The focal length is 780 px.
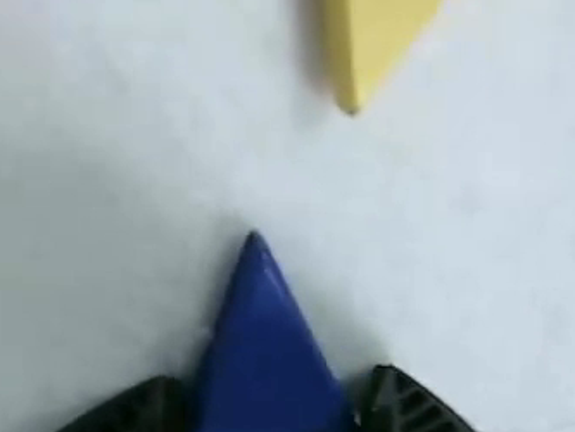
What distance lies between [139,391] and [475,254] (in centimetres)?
5.8

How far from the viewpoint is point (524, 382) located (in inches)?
5.44

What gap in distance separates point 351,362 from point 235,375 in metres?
0.021

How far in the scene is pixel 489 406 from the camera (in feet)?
0.455

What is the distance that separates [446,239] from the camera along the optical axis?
126mm

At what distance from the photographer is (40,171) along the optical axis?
108 millimetres

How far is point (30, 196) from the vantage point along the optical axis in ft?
0.358

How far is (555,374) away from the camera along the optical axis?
0.455 feet

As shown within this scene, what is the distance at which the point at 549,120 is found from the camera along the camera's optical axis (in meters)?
0.123

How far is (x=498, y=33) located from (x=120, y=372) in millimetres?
76

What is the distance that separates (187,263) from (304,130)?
2.6cm

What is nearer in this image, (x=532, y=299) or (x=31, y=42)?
(x=31, y=42)

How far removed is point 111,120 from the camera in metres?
0.109

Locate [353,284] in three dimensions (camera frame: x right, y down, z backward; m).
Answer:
(0.011, 0.011, -0.125)

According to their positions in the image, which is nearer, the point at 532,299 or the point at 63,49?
the point at 63,49

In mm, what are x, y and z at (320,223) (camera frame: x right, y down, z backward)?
(5, 1, -121)

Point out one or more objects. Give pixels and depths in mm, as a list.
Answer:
- blue triangle [259,396]: 122 mm
